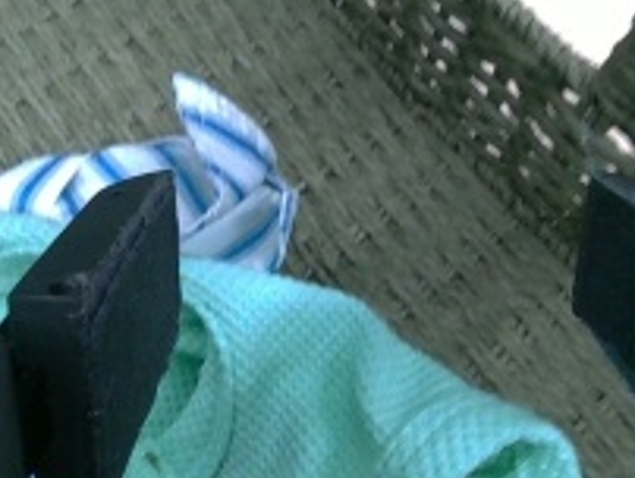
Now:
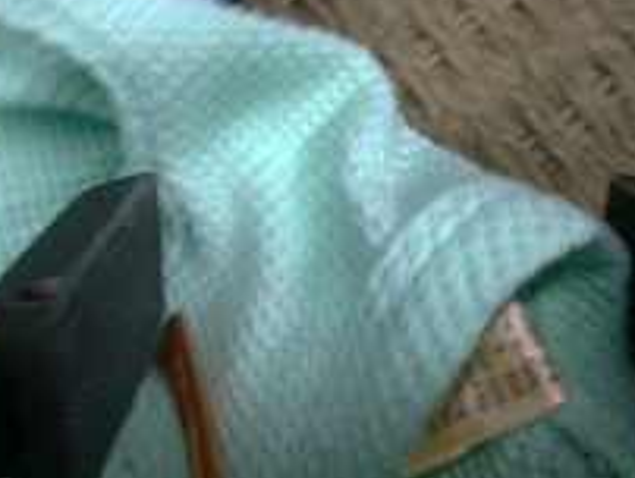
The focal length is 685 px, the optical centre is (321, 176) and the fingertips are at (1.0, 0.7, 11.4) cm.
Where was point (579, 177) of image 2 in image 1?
[510, 395]
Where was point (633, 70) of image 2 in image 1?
[538, 321]
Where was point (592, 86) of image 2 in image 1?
[512, 330]
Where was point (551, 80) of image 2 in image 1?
[482, 326]
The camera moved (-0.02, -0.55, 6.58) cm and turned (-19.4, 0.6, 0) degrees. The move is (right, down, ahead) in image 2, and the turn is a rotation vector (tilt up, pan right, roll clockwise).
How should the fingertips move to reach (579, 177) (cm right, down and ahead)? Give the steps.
Same point in image 1: (510, 395)
Lens distortion: small
Corrected for the turn = (510, 395) rotated by (19.4, -0.6, 0) degrees = (494, 156)
Parallax in x = 494 − 579 = -85 px
Pixels from centre = 494 − 321 = 173 px
Depth = (focal length × move right − pixels from centre × move ahead) ÷ parallax = (685 × (-0.02) − 173 × 6.58) ÷ (-85) = (-13.7 − 1138.34) ÷ (-85) = -1152.04 ÷ (-85) = 13.6 cm
Right of the camera = (x − centre x) × depth ÷ focal length = (579 − 321) × 13.6 ÷ 685 = 5.1 cm
Down from the camera = (y − centre y) × depth ÷ focal length = (177 − 176) × 13.6 ÷ 685 = 0.0 cm
From the fingertips = (right, down, depth) − fingertips = (5.1, 0.0, 13.6) − (1.0, 0.7, 11.4) = (4.1, -0.7, 2.2) cm
Would the fingertips close on that exact spot? no
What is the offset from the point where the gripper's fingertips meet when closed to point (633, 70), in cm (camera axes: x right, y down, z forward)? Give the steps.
Same point in image 1: (538, 321)
Lens distortion: small
Corrected for the turn = (538, 321) rotated by (19.4, -0.6, 0) degrees = (527, 86)
Parallax in x = 527 − 633 = -106 px
Pixels from centre = 527 − 321 = 206 px
Depth = (focal length × move right − pixels from centre × move ahead) ÷ parallax = (685 × (-0.02) − 206 × 6.58) ÷ (-106) = (-13.7 − 1355.48) ÷ (-106) = -1369.18 ÷ (-106) = 12.9 cm
Right of the camera = (x − centre x) × depth ÷ focal length = (633 − 321) × 12.9 ÷ 685 = 5.9 cm
Down from the camera = (y − centre y) × depth ÷ focal length = (70 − 176) × 12.9 ÷ 685 = -2.0 cm
From the fingertips = (right, down, depth) − fingertips = (5.9, -2.0, 12.9) − (1.0, 0.7, 11.4) = (4.9, -2.7, 1.5) cm
Would the fingertips close on that exact spot? no
